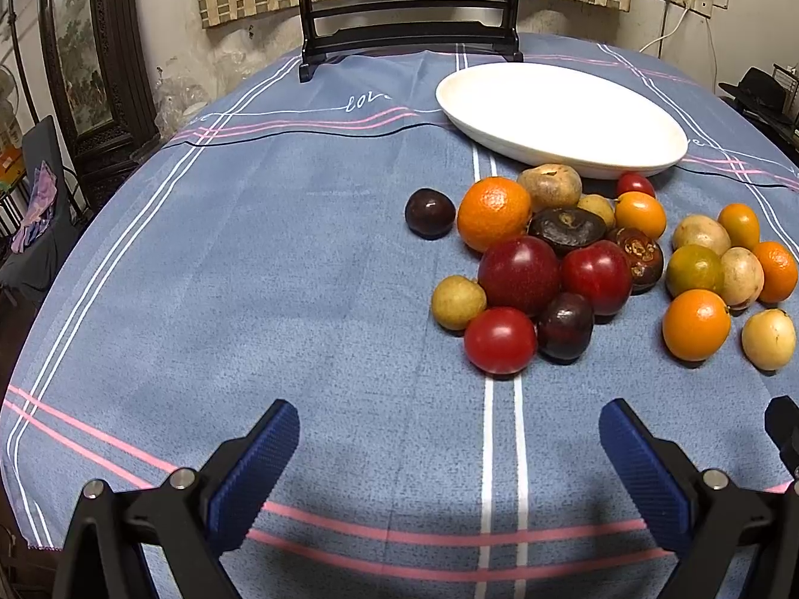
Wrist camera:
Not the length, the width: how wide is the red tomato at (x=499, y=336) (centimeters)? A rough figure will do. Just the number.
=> 3
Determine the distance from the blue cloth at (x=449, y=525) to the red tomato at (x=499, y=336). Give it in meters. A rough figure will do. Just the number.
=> 0.08
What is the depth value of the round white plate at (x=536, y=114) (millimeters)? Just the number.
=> 347
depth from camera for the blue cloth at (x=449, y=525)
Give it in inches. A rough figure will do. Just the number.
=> 5
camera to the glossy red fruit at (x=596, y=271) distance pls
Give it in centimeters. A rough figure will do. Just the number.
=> 17
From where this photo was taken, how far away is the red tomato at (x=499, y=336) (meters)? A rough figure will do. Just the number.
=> 0.16
